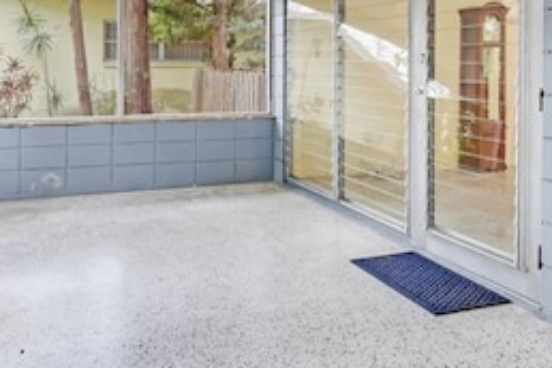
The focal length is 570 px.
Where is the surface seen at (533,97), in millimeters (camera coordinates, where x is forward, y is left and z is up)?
(3085, -1304, 473)

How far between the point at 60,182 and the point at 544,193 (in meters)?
3.88

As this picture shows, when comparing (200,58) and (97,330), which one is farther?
(200,58)

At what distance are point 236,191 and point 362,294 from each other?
8.00 ft

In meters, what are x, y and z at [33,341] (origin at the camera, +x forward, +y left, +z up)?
(2.63, 1.11, -0.70)

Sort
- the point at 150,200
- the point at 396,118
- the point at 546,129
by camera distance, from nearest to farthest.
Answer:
the point at 546,129 < the point at 396,118 < the point at 150,200

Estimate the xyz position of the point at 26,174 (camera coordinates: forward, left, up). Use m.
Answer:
(4.96, 2.26, 0.09)

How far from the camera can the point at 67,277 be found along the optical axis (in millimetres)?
3364

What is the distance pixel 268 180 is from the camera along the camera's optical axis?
19.8 feet

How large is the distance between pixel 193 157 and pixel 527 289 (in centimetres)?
323

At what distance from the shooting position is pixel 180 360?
2.54 m

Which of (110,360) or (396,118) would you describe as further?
(396,118)

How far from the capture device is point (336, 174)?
16.6ft

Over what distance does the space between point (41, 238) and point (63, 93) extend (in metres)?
1.74

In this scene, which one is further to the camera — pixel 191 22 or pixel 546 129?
pixel 191 22

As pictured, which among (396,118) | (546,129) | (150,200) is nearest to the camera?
(546,129)

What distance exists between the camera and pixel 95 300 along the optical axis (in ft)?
10.1

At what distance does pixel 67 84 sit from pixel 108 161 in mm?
843

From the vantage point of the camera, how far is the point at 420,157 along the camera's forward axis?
13.1 ft

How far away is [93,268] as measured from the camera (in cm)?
351

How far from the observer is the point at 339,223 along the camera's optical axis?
15.4 feet

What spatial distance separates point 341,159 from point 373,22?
1234 millimetres

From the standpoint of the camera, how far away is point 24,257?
12.0 ft
